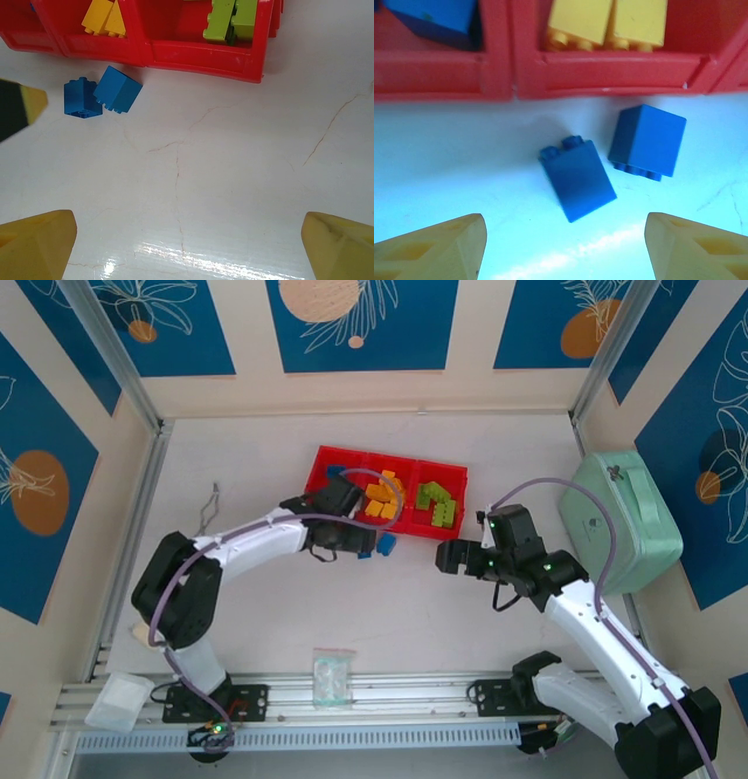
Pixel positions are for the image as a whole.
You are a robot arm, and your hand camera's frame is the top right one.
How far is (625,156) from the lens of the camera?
143mm

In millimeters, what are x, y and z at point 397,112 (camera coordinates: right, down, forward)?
(-103, -17, 142)

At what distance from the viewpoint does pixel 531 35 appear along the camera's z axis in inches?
3.91

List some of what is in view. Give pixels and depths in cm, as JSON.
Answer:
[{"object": "blue lego", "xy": [432, 17], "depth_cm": 11.3}]

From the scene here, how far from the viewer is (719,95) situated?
0.185 m

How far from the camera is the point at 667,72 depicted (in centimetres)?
13.3

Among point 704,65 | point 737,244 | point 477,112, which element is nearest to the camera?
point 737,244

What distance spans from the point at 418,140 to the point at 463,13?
8.2 centimetres

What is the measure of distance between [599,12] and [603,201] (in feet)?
0.356

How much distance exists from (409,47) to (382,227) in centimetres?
11.3

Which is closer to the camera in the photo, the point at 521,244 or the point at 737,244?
the point at 737,244

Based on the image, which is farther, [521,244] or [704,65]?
[521,244]

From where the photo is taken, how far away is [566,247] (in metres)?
0.163

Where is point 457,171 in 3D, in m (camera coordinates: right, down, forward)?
(-0.068, 0.021, 0.149)

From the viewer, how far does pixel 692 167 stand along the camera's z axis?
0.181 m

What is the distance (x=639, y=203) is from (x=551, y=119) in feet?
0.302

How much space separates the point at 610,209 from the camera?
0.553 feet

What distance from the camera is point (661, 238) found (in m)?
0.079
